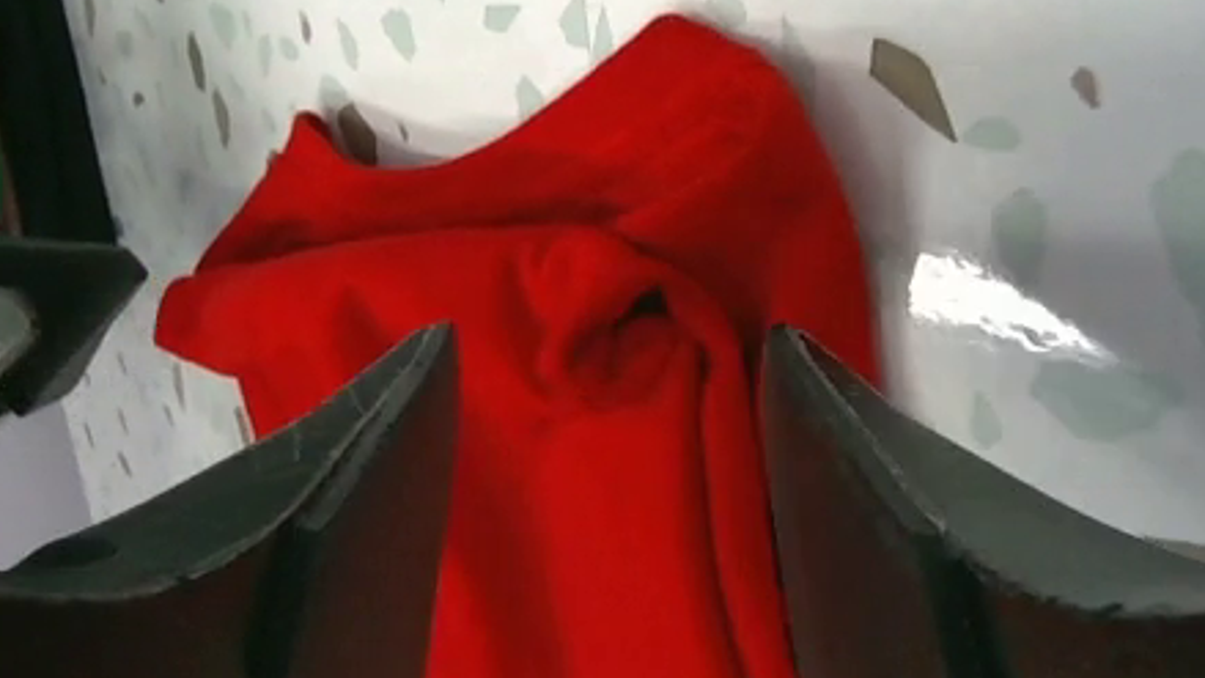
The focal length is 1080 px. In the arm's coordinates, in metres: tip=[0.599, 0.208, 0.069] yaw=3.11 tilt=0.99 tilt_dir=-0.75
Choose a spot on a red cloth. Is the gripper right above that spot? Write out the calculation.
Red cloth: at (610, 253)
Where the gripper would land: (758, 292)
Error right in the image: about -0.023 m
Error up in the image: about 0.003 m
Image right, in the arm's axes = (cos(yaw), sin(yaw)) = (cos(3.11), sin(3.11)) = (-1.000, 0.032)
Image up, in the arm's axes = (-sin(yaw), cos(yaw)) = (-0.032, -1.000)
Move = error right * image right + error up * image up = -0.023 * (-1.000, 0.032) + 0.003 * (-0.032, -1.000) = (0.023, -0.004) m
Goal = tip + move = (0.599, 0.208) + (0.023, -0.004) = (0.622, 0.204) m
Length of the move = sqrt(0.023^2 + (-0.004)^2) = 0.023 m
Lined up (within 0.02 m)? 0.023 >= 0.02, so no
